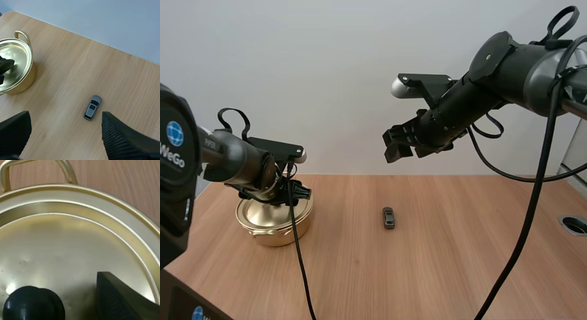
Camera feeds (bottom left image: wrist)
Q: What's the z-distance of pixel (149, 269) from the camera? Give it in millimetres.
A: 136 mm.
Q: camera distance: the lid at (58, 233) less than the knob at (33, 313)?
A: No.
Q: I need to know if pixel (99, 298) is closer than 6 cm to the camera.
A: No.
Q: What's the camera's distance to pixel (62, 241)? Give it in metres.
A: 0.146 m.
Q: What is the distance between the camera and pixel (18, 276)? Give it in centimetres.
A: 13.8 cm.
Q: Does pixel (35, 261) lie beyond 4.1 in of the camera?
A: Yes.
